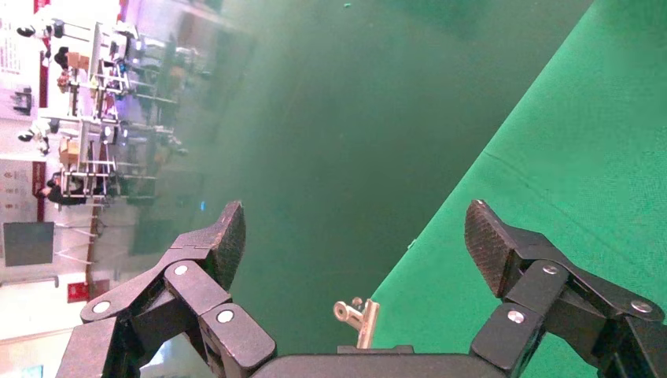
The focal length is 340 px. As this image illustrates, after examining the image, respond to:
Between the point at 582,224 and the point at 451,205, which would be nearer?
the point at 582,224

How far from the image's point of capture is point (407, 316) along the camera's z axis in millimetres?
397

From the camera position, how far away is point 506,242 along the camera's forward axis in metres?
0.120

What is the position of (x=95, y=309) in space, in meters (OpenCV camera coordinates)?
(-0.064, 0.031, 0.090)

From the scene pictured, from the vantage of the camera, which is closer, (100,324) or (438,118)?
(100,324)

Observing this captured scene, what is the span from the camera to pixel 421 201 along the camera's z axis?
1.329ft

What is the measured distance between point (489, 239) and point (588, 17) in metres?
0.241

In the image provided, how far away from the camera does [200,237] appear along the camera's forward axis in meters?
0.124

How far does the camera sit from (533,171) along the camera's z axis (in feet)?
0.961

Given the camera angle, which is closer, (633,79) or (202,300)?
(202,300)

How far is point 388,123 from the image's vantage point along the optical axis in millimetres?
440

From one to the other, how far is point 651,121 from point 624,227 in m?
0.076

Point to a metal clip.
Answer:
[358,319]

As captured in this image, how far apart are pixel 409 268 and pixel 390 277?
0.110 ft

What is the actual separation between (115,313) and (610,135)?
319mm

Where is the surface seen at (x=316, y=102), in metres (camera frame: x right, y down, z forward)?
(-0.030, -0.151, 0.572)

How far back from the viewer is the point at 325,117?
0.553 m

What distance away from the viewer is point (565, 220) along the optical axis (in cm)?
27.6
